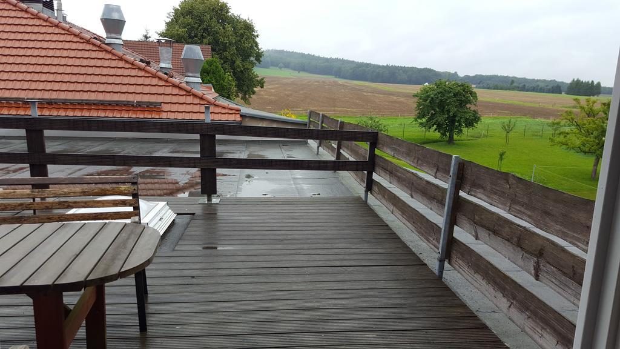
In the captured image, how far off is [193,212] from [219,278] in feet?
6.13

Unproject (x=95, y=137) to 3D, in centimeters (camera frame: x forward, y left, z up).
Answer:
(1427, 772, 134)

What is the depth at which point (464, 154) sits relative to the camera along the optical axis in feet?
166

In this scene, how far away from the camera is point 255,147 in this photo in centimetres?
1335

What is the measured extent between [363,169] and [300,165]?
0.89m

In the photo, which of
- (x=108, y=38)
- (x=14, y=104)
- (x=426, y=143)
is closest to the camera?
(x=14, y=104)

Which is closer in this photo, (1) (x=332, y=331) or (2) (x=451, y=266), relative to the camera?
(1) (x=332, y=331)

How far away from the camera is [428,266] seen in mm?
3668

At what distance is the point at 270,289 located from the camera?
297cm

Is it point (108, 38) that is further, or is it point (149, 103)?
point (108, 38)

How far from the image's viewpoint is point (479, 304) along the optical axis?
9.93 feet

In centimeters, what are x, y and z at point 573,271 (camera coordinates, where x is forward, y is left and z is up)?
(194, -129, -47)

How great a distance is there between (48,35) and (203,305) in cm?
899

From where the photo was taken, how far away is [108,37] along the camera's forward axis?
1077cm

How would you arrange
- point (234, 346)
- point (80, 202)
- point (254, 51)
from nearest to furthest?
point (234, 346), point (80, 202), point (254, 51)

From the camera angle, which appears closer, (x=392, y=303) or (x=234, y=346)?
(x=234, y=346)

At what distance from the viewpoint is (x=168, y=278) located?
310 cm

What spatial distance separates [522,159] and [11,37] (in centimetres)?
5392

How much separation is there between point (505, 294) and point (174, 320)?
2.10 meters

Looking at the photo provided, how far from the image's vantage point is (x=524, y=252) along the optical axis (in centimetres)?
234

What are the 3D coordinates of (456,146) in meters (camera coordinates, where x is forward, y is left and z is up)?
(55.44, -20.43, 3.93)

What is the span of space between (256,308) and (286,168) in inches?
107

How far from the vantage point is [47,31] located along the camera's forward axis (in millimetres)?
8984
